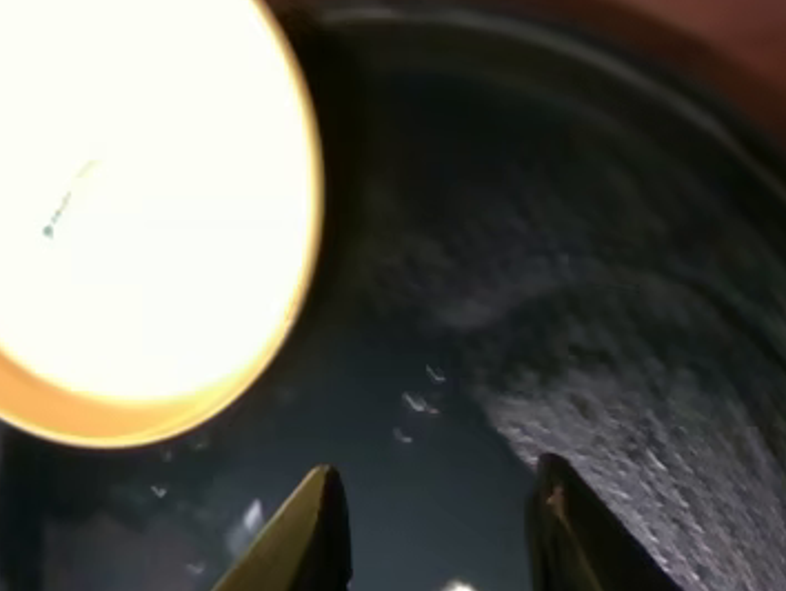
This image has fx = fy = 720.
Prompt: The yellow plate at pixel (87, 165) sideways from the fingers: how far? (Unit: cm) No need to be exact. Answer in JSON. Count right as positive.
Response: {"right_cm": -12}

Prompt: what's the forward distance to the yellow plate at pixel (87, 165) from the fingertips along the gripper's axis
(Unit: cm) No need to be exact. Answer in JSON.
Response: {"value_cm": 18}

